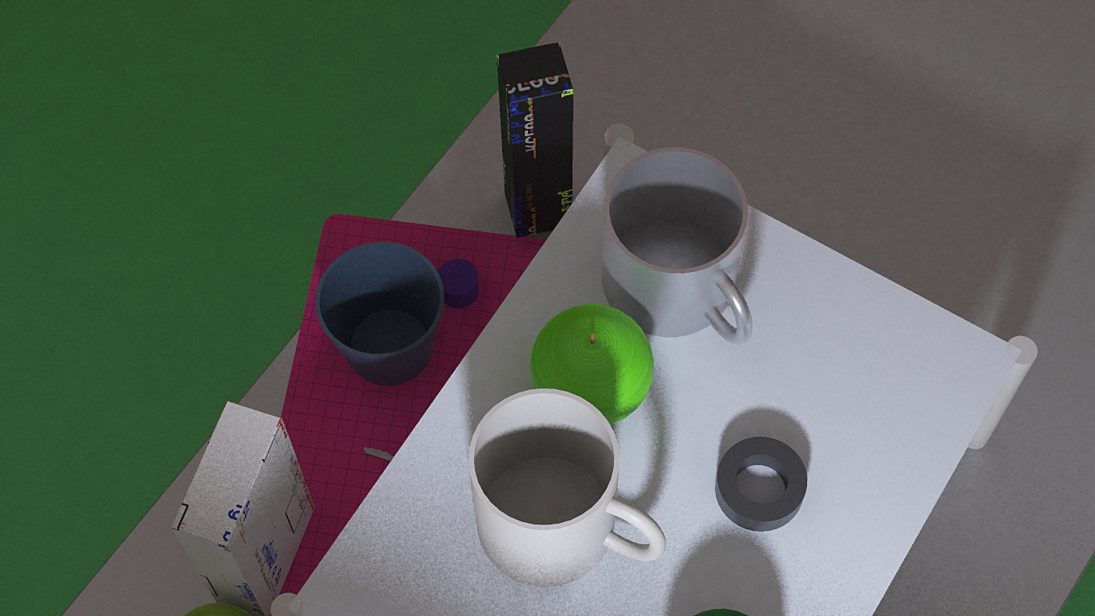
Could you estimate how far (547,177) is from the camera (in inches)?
51.89

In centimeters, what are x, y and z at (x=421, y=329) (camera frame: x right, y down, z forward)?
(-9.3, 1.6, 135.5)

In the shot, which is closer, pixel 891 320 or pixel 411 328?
pixel 891 320

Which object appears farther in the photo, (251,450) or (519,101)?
(519,101)

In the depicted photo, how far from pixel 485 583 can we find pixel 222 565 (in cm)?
17.3

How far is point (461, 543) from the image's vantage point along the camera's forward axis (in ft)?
3.71

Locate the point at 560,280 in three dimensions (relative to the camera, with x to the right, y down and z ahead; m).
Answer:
(0.008, -0.018, 1.206)

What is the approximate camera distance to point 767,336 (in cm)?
118.8

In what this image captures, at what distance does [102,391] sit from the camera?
215.5 centimetres

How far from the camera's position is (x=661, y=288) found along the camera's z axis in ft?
3.69

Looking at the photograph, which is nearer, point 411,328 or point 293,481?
point 293,481

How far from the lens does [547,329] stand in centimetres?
112.7

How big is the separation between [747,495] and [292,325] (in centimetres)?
113.6

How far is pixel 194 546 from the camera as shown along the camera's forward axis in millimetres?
1142

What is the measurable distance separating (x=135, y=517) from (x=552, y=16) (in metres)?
0.83

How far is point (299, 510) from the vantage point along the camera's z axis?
1.26 m

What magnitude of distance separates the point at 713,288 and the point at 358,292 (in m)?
0.31
